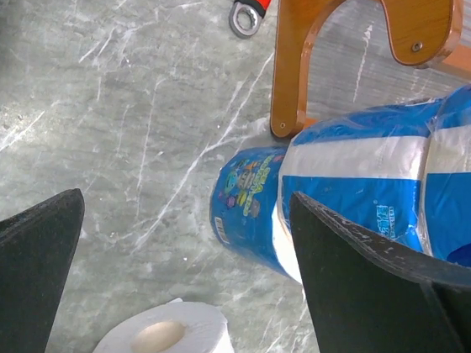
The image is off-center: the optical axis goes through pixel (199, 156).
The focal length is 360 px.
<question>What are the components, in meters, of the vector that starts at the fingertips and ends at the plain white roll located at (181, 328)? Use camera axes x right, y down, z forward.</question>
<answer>-0.007, 0.113, 0.124</answer>
